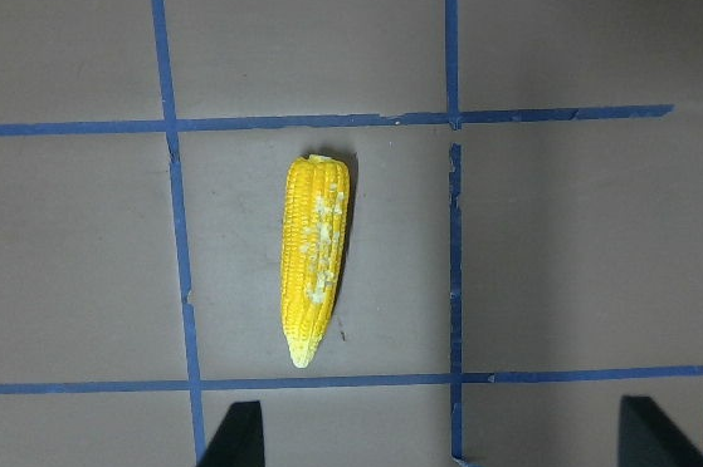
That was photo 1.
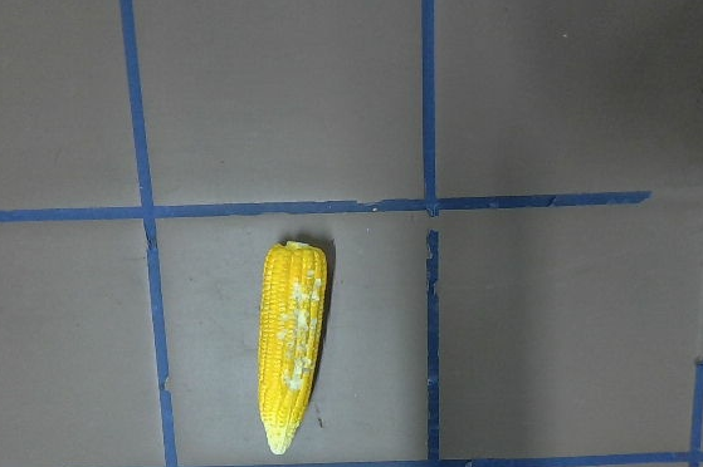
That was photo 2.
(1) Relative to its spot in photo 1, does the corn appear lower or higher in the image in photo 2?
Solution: lower
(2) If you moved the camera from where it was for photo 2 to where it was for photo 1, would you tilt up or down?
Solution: down
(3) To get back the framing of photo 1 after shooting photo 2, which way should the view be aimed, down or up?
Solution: down
